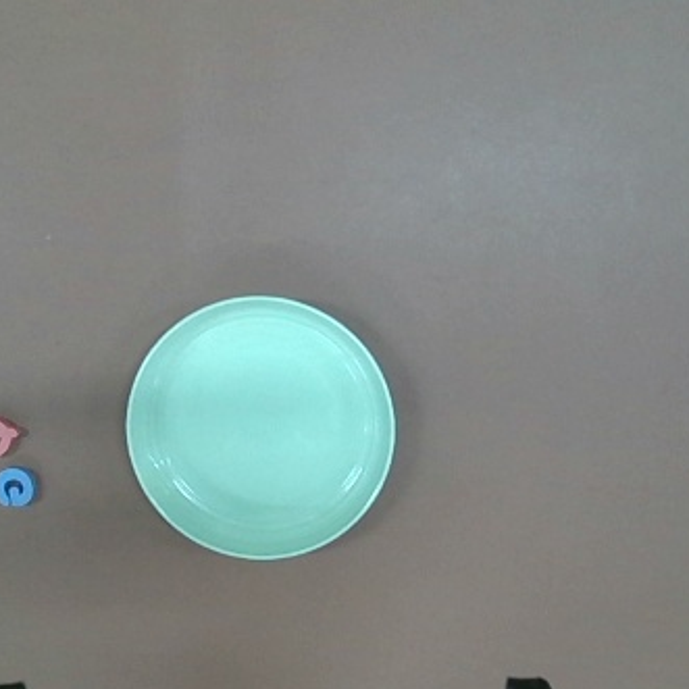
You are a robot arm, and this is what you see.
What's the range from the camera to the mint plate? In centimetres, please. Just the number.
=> 61.7
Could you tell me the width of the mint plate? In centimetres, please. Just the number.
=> 19.9
